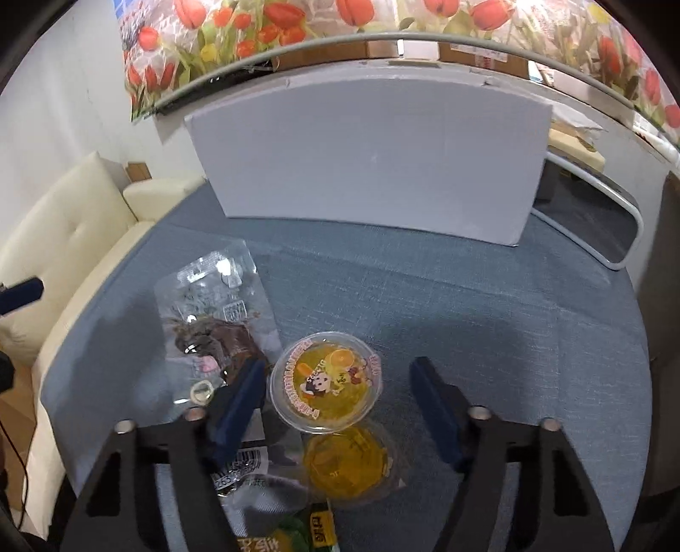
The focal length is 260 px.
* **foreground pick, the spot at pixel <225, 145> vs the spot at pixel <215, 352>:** the spot at pixel <215, 352>
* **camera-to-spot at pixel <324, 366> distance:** 109 millimeters
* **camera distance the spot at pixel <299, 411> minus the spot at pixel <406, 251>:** -86 millimeters
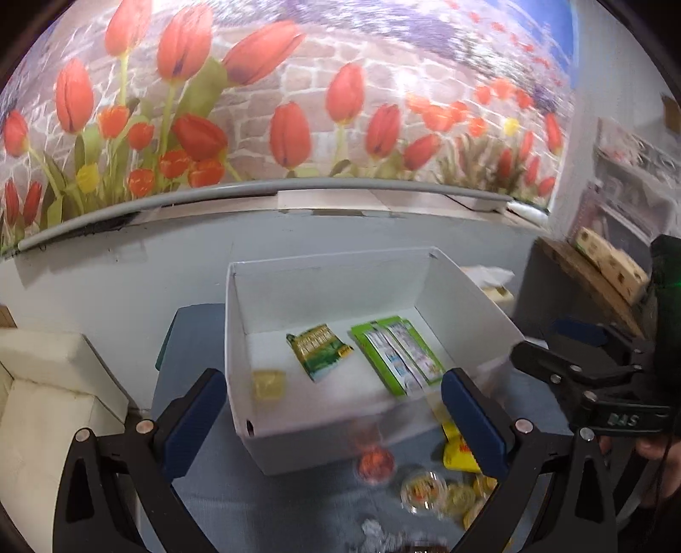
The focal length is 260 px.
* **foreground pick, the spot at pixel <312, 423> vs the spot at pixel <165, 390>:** the spot at pixel <312, 423>
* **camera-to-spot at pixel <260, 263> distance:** 296 millimeters
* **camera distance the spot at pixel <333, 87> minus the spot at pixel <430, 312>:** -109 millimeters
